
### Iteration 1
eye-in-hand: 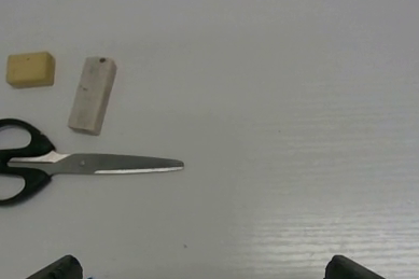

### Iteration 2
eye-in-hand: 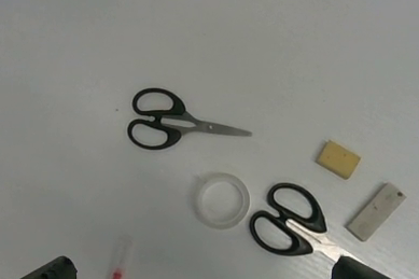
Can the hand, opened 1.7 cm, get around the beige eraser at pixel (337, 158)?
No
